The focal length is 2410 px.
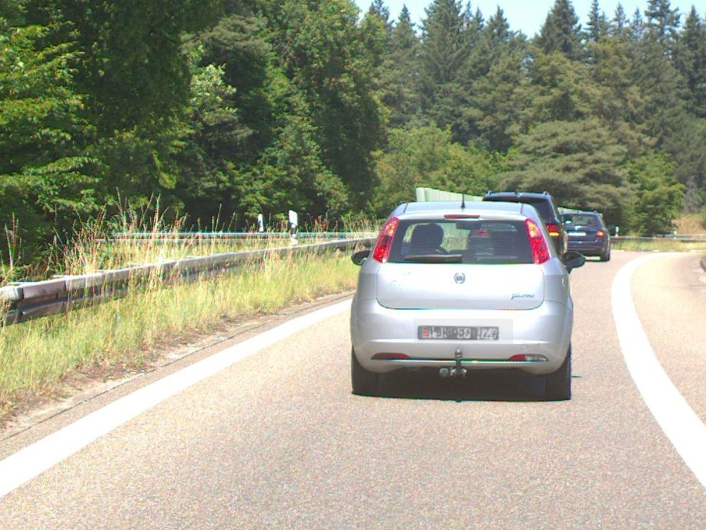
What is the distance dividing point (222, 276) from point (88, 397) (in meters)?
10.4

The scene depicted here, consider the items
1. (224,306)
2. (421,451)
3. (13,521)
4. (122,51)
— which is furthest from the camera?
(122,51)

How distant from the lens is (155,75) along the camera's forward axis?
43027mm

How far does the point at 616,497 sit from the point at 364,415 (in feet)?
14.9

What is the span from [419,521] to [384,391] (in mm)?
5955

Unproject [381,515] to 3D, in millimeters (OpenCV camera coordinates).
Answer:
(135, 1189, 11574)

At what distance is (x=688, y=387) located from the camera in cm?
1992

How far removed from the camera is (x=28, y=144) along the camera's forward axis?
116 feet

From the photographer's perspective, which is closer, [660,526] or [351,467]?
[660,526]

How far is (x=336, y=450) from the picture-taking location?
1428cm

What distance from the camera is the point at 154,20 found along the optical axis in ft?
137

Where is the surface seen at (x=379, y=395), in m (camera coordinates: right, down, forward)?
(0.19, 0.91, 17.16)

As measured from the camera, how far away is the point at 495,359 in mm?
16773

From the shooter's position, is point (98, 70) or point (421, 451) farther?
point (98, 70)

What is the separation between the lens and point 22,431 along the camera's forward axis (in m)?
14.9

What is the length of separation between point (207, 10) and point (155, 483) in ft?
102

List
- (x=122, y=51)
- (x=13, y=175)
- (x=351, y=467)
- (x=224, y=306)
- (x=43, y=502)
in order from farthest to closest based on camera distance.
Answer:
(x=122, y=51), (x=13, y=175), (x=224, y=306), (x=351, y=467), (x=43, y=502)

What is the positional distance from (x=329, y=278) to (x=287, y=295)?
205 inches

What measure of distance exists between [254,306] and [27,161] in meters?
9.47

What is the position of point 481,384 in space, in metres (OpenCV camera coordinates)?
(0.90, 0.83, 16.96)

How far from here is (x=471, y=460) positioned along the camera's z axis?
14060mm

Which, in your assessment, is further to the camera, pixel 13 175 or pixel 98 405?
pixel 13 175

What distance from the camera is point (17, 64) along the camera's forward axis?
30.8 m
